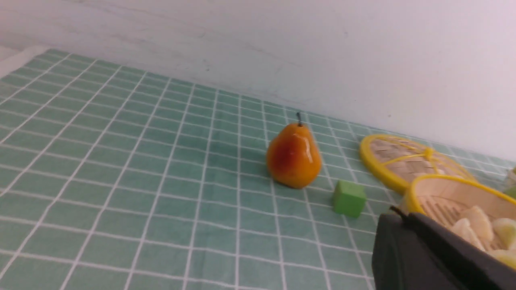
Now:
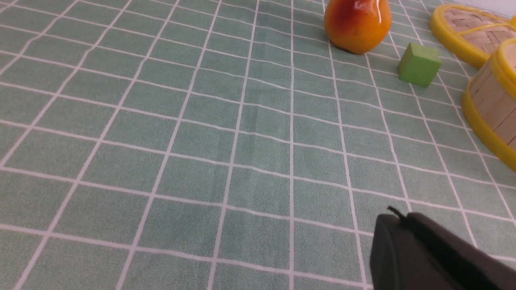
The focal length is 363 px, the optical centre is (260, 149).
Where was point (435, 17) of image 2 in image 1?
[362, 149]
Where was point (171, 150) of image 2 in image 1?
out of view
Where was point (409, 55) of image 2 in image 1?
[339, 191]
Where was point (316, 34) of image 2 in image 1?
[260, 171]
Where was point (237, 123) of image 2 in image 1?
[186, 270]
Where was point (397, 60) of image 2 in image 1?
[331, 192]
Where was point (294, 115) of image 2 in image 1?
[239, 256]
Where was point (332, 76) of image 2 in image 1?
[274, 213]
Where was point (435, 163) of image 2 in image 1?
out of view
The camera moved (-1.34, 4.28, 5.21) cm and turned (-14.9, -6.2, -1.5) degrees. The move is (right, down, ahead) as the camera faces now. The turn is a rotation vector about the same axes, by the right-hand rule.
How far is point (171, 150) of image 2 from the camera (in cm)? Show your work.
Match in image 1: out of view, so can't triangulate
Depth by eye ≈ 27.7 cm
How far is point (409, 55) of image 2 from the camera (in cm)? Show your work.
Match in image 1: (339, 191)
Lens distortion: small
With the camera's turn undone = (339, 191) rotated by (14.9, 6.2, 1.5) degrees = (382, 98)
Parallax in y = 98 - 55 = 43 px
Pixels from centre = 98 - 149 = -51 px
Depth = (focal length × move down - pixels from centre × move ahead) / parallax = (363 × 4.28 - (-51) × 5.21) / 43 = (1553.64 - (-265.71)) / 43 = 1819.35 / 43 = 42.3 cm
